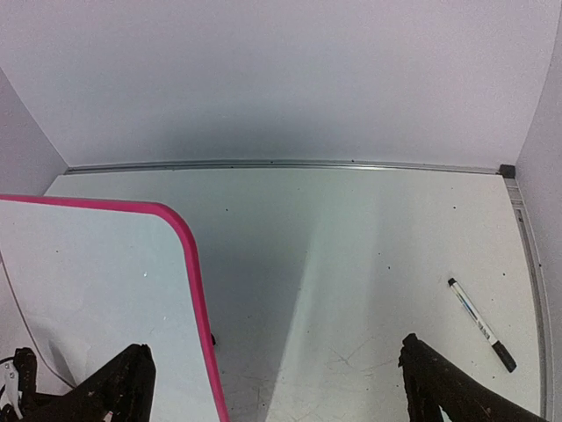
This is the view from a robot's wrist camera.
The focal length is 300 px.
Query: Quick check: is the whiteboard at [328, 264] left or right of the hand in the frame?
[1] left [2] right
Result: 2
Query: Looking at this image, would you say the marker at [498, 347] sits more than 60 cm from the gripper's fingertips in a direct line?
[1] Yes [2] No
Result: 2
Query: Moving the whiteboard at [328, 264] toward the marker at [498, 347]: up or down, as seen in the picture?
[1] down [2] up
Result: 1
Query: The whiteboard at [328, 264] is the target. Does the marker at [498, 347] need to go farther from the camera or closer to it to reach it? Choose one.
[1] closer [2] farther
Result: 2
